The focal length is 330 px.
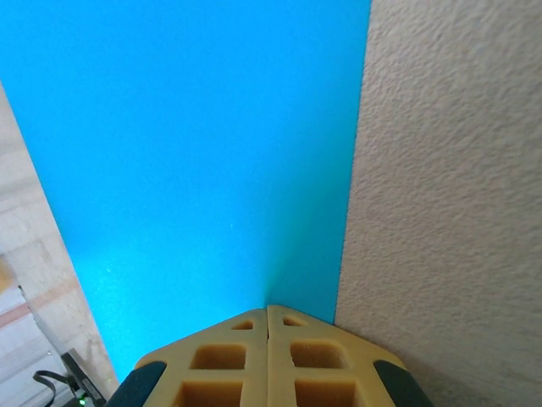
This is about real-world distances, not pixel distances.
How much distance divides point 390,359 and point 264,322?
0.097ft

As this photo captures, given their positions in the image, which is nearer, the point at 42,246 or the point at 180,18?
the point at 180,18

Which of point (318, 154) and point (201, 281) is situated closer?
point (318, 154)

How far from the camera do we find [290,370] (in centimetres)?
6.1

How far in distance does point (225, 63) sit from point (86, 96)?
2.21 inches

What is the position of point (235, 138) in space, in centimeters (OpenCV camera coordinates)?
(-0.7, -1.3, 7.1)

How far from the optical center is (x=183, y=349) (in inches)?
2.67

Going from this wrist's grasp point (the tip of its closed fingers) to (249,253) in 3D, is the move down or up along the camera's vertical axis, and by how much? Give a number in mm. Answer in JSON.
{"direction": "up", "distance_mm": 21}

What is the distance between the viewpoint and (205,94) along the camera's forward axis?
2.81 inches

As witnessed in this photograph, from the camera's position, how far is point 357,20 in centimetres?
4.8

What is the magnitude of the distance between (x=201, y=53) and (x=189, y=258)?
0.201 feet

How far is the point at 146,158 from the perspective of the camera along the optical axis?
0.10 metres

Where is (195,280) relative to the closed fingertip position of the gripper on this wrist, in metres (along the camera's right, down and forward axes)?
(-0.025, -0.009, 0.014)

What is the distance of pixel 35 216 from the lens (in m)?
0.26

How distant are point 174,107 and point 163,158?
17 mm

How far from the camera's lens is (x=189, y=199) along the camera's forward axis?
0.09 meters

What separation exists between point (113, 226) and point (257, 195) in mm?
76

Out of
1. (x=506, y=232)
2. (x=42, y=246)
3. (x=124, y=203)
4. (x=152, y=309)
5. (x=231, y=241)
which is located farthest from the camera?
(x=42, y=246)

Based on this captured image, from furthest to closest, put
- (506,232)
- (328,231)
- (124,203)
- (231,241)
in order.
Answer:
(124,203), (231,241), (328,231), (506,232)

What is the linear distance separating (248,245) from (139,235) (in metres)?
0.05

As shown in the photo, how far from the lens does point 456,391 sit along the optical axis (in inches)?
2.44

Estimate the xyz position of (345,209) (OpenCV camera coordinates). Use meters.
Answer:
(0.014, 0.002, 0.062)

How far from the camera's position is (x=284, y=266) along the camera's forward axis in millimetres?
79

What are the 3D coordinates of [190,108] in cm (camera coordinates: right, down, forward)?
(-1.8, -2.1, 7.6)

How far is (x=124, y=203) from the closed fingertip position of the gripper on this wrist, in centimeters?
6.3

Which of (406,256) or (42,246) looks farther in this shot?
(42,246)

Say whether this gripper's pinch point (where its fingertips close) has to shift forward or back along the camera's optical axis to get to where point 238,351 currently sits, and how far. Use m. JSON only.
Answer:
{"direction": "back", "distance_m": 0.022}
